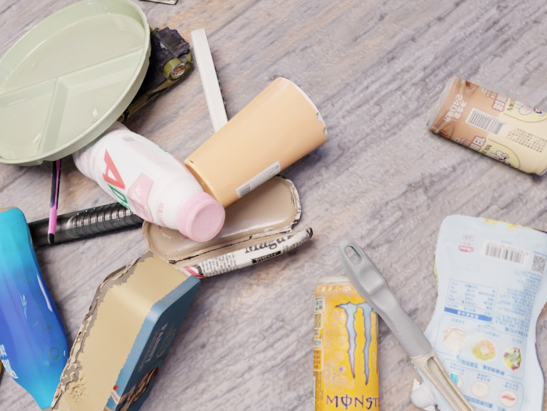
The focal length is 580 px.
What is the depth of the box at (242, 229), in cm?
55.9
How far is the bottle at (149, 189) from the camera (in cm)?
55.5
